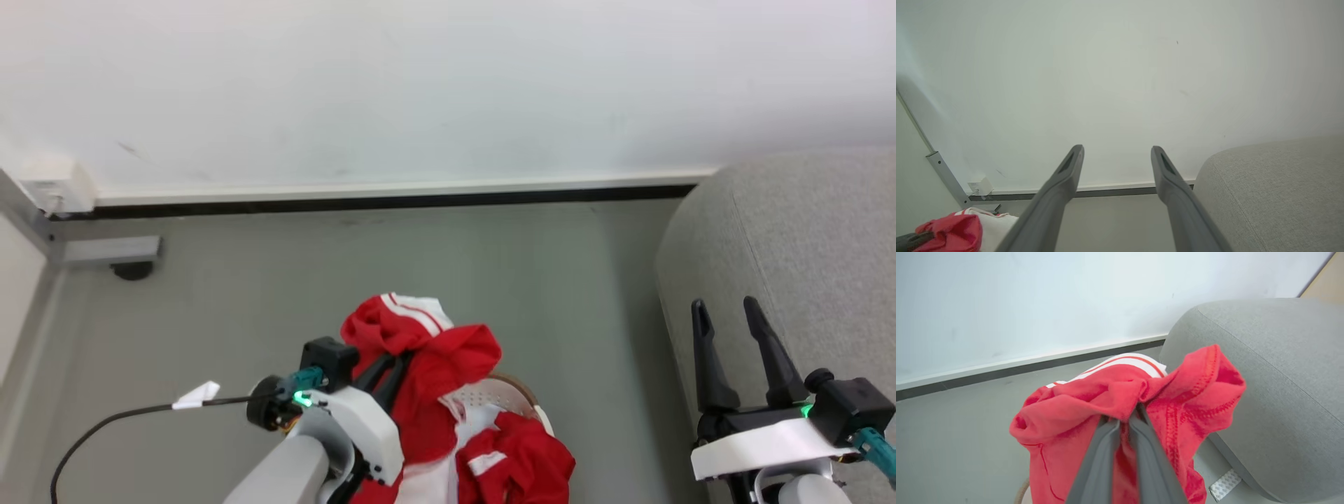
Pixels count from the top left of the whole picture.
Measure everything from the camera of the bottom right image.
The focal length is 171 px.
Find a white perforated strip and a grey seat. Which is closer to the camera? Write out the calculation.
White perforated strip: at (1223, 484), depth ≈ 49.8 cm
Grey seat: at (1281, 375), depth ≈ 34.6 cm
Depths: 34.6 < 49.8
Closer: grey seat
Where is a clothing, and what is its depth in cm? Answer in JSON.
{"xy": [1183, 399], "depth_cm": 9.8}
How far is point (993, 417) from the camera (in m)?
0.518
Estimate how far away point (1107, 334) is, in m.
0.706
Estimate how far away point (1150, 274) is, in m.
0.593
